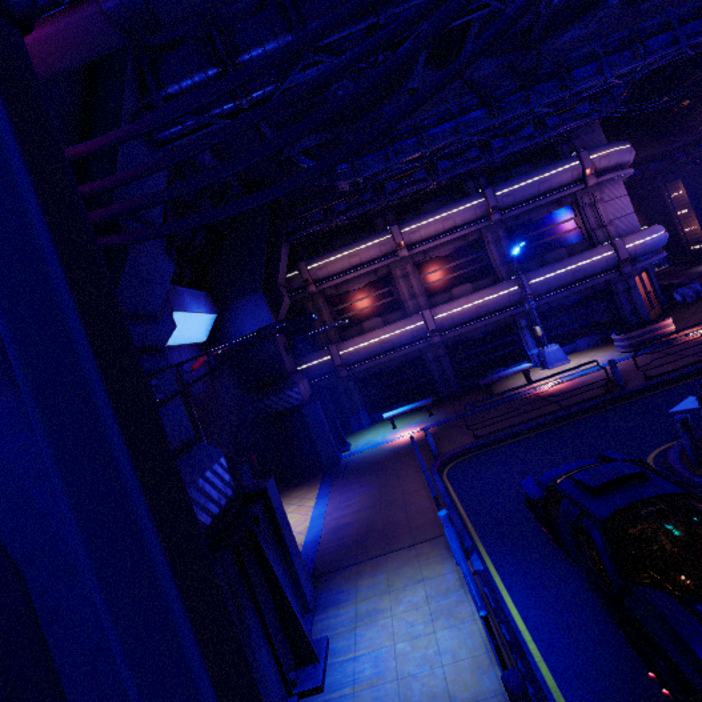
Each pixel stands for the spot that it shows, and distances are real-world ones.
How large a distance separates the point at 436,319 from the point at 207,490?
16.2 meters

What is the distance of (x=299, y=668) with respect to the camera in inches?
295

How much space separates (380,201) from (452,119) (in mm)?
4918

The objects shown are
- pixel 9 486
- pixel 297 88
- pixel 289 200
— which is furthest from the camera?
pixel 289 200

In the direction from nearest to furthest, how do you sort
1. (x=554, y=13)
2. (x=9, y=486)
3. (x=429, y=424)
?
1. (x=9, y=486)
2. (x=554, y=13)
3. (x=429, y=424)

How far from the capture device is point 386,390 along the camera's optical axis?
2333 cm

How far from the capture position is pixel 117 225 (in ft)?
20.9

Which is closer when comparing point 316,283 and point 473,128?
point 473,128

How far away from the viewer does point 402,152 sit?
14.6 meters

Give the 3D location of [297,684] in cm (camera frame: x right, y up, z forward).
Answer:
(-89, -536, 719)

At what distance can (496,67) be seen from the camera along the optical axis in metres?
13.6

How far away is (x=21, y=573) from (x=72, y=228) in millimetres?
5053

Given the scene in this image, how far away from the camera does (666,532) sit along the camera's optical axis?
5.72 metres

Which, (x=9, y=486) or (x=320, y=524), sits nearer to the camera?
(x=9, y=486)

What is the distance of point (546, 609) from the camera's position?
7374 millimetres

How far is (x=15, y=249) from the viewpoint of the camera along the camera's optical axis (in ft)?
2.92

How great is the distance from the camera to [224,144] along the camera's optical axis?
1411 cm

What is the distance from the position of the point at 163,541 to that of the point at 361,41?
8.11 m

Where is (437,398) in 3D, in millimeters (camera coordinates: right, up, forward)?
(4513, -2463, 23049)

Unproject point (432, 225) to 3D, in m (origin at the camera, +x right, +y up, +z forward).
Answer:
(4.05, 6.37, 21.42)

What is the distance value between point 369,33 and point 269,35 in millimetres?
1644

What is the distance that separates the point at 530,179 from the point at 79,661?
23.5 metres

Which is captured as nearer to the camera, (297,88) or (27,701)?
(297,88)
